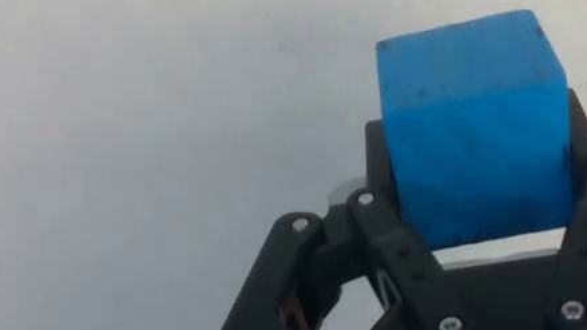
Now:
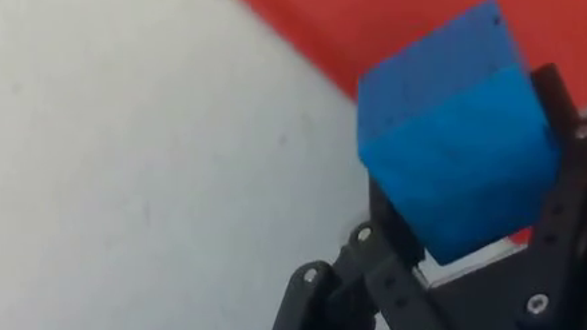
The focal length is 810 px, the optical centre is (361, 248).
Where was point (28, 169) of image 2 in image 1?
[354, 16]
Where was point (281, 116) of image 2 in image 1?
out of view
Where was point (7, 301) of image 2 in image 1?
[241, 130]
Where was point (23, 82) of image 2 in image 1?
out of view
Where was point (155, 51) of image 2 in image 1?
out of view
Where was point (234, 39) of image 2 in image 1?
out of view
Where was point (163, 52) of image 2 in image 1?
out of view
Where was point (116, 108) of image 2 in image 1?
out of view
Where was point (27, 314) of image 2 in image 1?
[250, 151]
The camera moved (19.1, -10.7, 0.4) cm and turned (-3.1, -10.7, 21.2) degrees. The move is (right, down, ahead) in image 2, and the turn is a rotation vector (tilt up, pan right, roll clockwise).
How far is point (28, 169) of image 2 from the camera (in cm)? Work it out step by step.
In image 1: (354, 16)
Lens distortion: small
With the camera's turn undone = (354, 16) rotated by (3.1, 10.7, -21.2) degrees = (410, -42)
Disparity in x = 410 - 28 = 382 px
Pixels from centre = 410 - 361 = 49 px
Depth = (focal length * move right - pixels from centre * move ahead) / disparity = (810 * 19.1 - 49 * 0.4) / 382 = (15471 - 19.6) / 382 = 15451.4 / 382 = 40.4 cm
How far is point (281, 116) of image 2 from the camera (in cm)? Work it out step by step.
In image 1: out of view, so can't triangulate
Depth by eye: about 38.8 cm
